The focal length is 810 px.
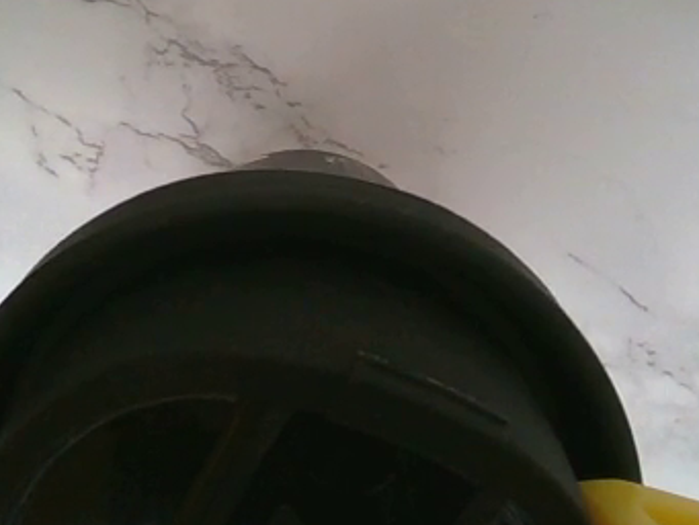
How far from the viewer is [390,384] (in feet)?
0.239

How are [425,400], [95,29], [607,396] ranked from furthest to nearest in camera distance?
[95,29], [607,396], [425,400]

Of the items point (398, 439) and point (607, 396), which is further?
point (607, 396)

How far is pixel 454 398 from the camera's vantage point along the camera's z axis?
0.075 metres

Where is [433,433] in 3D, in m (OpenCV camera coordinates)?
(0.007, 0.015, 0.074)

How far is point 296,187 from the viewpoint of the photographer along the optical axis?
0.279 ft

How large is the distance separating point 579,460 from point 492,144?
0.111m

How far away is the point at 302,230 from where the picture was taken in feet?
0.278

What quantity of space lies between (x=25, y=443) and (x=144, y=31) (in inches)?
5.19

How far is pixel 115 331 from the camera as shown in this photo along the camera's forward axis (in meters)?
0.080

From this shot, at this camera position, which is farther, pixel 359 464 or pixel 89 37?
pixel 89 37

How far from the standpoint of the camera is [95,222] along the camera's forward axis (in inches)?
3.48

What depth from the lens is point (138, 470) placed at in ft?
0.268

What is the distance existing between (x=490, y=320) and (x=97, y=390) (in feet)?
0.139

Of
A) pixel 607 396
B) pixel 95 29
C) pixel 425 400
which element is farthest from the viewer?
pixel 95 29

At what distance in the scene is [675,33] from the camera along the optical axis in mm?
190

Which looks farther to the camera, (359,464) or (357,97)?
(357,97)

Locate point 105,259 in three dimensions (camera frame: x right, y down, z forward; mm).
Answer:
(-26, 0, 85)

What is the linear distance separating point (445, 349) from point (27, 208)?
5.93 inches

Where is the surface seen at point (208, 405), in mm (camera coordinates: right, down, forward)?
(-14, 14, 78)

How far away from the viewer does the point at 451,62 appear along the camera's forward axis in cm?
19.0

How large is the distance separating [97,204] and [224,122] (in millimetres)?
39
